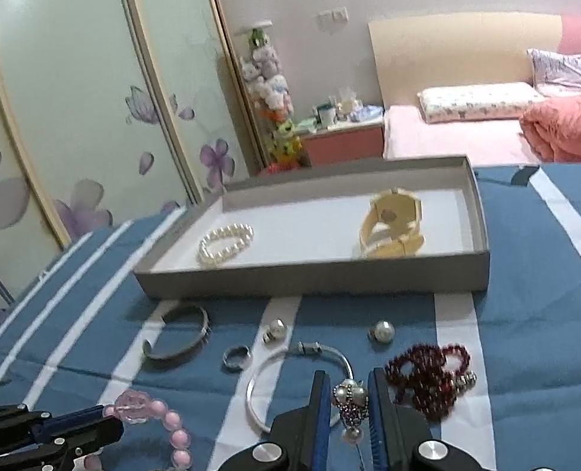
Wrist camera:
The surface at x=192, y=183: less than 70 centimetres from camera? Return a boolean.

false

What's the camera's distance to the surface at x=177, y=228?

The surface at x=177, y=228 sits about 42.6 centimetres away.

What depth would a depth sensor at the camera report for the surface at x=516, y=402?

Somewhere near 15.3 centimetres.

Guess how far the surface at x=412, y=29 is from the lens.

About 182.6 centimetres.

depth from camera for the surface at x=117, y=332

The surface at x=117, y=332 sits about 33.5 centimetres away.

